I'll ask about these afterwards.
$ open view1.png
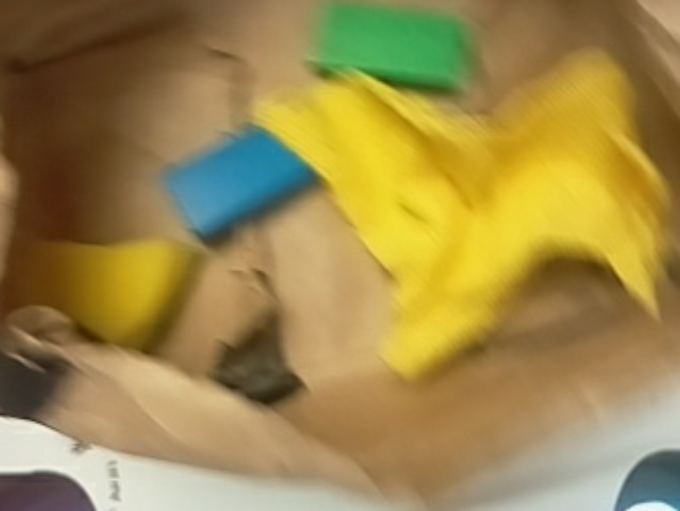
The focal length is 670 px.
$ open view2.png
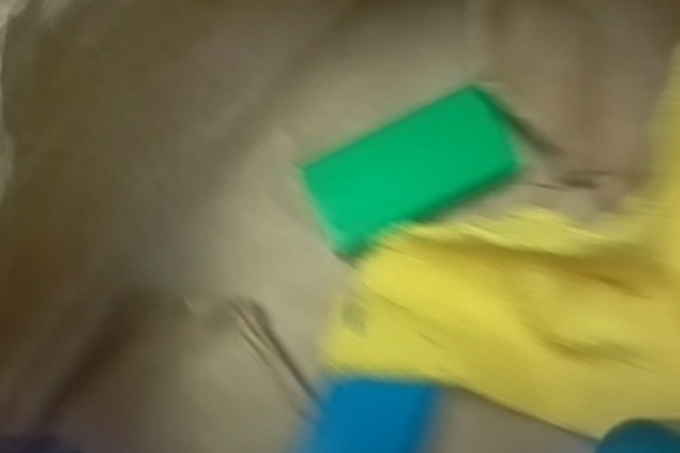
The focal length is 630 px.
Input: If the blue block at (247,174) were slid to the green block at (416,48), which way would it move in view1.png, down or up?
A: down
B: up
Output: B: up
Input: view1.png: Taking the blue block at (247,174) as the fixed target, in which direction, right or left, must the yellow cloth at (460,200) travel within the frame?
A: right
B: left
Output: B: left
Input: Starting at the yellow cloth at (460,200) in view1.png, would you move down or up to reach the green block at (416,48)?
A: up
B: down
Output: A: up
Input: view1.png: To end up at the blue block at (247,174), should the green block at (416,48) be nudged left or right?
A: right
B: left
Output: B: left
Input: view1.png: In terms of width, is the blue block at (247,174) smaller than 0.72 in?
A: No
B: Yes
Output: A: No
